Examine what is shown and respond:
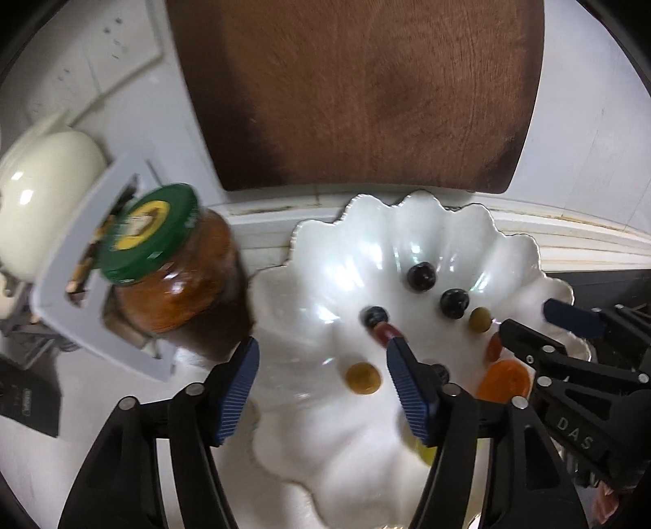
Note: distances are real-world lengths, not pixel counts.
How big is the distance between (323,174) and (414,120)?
8.6cm

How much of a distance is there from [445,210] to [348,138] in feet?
0.408

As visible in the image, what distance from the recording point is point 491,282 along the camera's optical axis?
212mm

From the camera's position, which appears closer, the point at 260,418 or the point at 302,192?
the point at 260,418

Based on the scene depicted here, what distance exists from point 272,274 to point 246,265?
0.374 ft

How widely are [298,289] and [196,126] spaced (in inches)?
7.02

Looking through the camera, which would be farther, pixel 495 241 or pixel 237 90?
pixel 495 241

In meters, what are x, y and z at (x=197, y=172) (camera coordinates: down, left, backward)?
(-0.109, 0.131, -0.223)

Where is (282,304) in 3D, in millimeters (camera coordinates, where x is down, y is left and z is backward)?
(22, 31, -191)

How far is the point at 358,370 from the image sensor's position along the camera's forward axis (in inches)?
6.92

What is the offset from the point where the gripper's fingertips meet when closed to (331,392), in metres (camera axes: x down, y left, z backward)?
(0.058, -0.008, -0.055)

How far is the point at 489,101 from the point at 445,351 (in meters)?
0.209

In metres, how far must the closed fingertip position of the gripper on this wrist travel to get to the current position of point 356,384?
0.067

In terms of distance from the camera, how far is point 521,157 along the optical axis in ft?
0.575

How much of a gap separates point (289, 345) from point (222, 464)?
131 millimetres

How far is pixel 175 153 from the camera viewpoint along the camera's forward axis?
200 mm

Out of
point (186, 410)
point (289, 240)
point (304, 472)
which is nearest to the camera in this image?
point (186, 410)

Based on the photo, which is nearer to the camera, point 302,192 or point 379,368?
point 379,368

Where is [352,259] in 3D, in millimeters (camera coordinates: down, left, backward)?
(-16, -27, -227)

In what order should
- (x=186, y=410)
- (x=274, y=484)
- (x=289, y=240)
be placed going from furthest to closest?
(x=289, y=240) → (x=274, y=484) → (x=186, y=410)

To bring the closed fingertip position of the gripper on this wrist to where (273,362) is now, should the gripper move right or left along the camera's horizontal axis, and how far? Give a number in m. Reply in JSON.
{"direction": "left", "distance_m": 0.035}

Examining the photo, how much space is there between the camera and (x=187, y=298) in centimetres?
13.5

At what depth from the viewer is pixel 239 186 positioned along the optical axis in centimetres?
20.4

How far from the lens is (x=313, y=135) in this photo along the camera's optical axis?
164 millimetres

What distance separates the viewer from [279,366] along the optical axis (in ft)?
0.571

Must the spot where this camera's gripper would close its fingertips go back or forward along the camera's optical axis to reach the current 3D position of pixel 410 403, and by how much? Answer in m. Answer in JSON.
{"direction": "back", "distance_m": 0.051}

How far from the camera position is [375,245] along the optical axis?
23.2 centimetres
